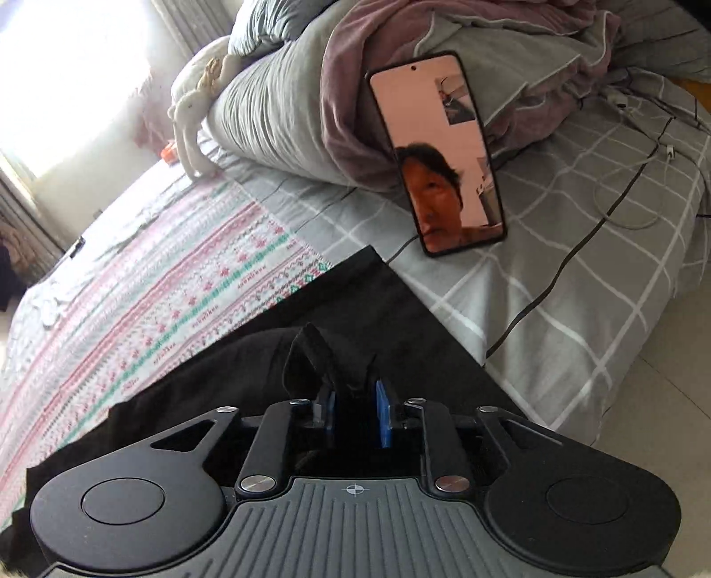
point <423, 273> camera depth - 11 inches
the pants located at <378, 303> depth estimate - 10 inches
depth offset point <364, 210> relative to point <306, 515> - 12 inches
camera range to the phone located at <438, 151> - 9 inches
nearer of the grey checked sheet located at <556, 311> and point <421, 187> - the grey checked sheet located at <556, 311>
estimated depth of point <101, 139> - 64 inches
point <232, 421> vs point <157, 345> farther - point <157, 345>
